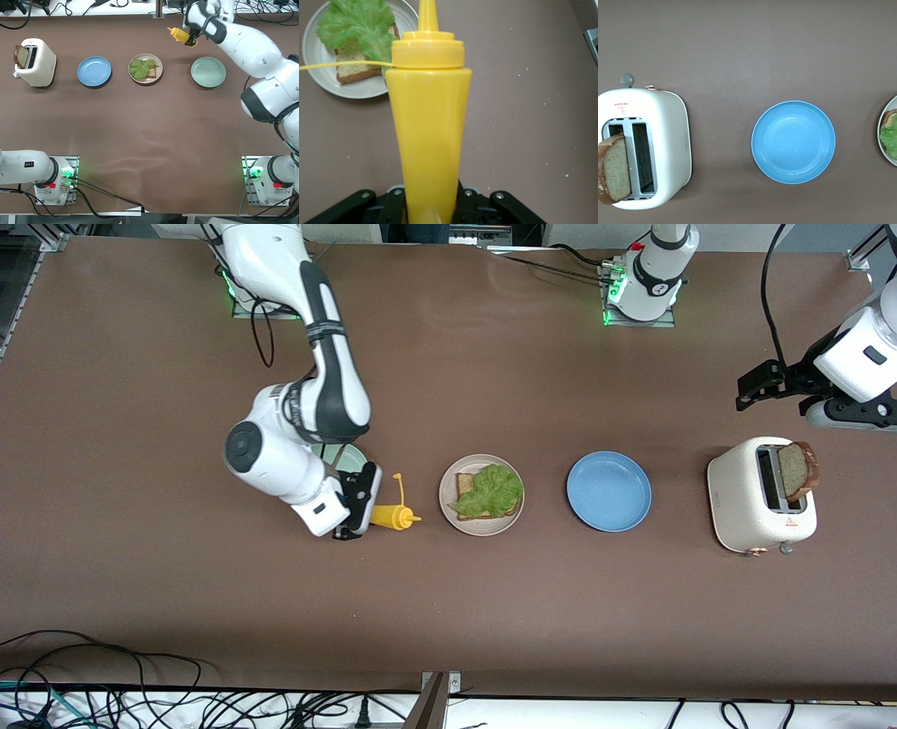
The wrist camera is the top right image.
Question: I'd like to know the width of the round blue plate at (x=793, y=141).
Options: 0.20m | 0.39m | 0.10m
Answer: 0.20m

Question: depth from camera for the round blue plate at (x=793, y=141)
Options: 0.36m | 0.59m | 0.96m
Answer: 0.59m

